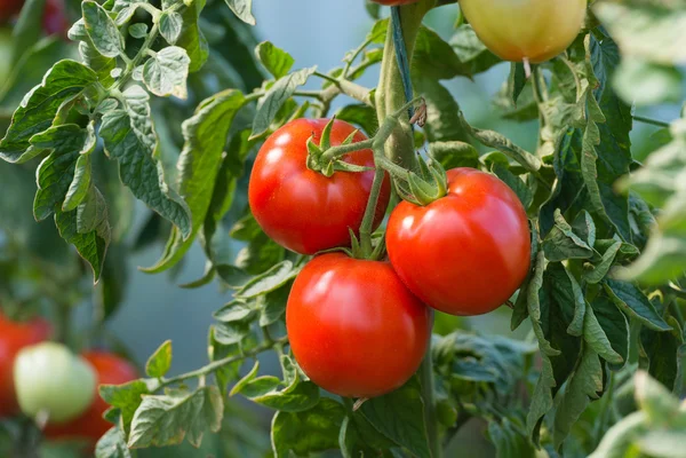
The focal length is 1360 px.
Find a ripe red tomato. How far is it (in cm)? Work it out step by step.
Location: (462, 245)
Endpoints: (403, 281), (523, 206)
Apparent span = sqrt((523 - 403)^2 + (281 - 206)^2) = 142 px
Physical span ≈ 6.3 cm
Distance from the camera = focal length * physical span / apparent span = 1360 * 6.3 / 142 = 60.3 cm
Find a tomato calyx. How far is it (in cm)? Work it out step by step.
Location: (333, 155)
Endpoints: (308, 155), (373, 143)
Apparent span = sqrt((373 - 308)^2 + (155 - 143)^2) = 66 px
Physical span ≈ 3.1 cm
Distance from the camera = focal length * physical span / apparent span = 1360 * 3.1 / 66 = 63.9 cm
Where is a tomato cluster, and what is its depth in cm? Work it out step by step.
Location: (393, 293)
Endpoints: (256, 218), (508, 298)
Apparent span = sqrt((508 - 256)^2 + (298 - 218)^2) = 264 px
Physical span ≈ 12.2 cm
Distance from the camera = focal length * physical span / apparent span = 1360 * 12.2 / 264 = 62.8 cm
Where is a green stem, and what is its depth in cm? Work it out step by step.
Location: (222, 363)
Endpoints: (158, 387), (287, 339)
Apparent span = sqrt((287 - 158)^2 + (387 - 339)^2) = 138 px
Physical span ≈ 7.6 cm
Distance from the camera = focal length * physical span / apparent span = 1360 * 7.6 / 138 = 74.9 cm
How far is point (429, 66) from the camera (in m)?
0.75
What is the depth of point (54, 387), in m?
1.07
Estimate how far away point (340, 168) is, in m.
0.64
